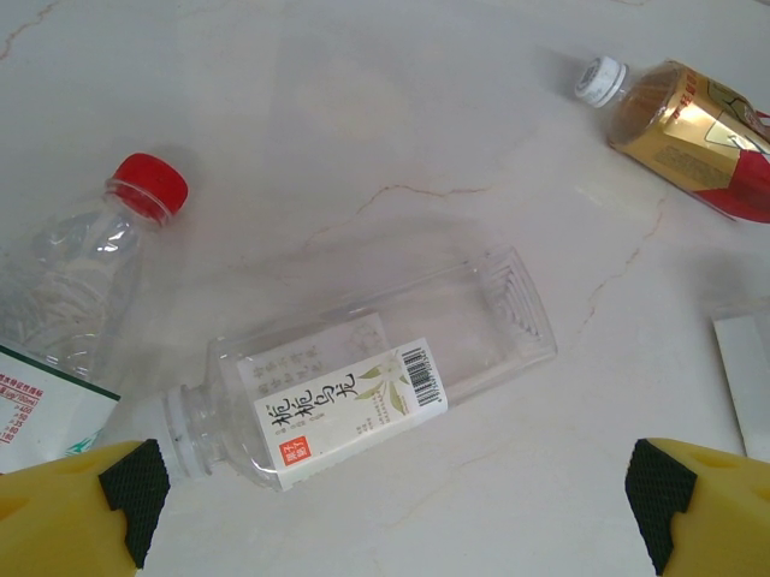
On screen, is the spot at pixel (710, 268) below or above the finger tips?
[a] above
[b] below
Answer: a
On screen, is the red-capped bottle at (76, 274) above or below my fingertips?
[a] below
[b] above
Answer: b
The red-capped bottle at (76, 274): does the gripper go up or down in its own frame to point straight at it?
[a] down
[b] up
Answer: a
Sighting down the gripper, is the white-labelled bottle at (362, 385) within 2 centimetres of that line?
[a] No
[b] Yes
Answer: a
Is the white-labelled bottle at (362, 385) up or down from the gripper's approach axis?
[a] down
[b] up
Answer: a
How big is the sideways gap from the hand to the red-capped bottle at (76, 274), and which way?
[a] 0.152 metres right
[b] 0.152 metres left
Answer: b
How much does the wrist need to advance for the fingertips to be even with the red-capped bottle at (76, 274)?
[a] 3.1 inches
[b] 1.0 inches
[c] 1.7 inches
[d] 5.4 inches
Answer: d
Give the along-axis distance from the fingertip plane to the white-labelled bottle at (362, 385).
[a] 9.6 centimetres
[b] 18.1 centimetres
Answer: a
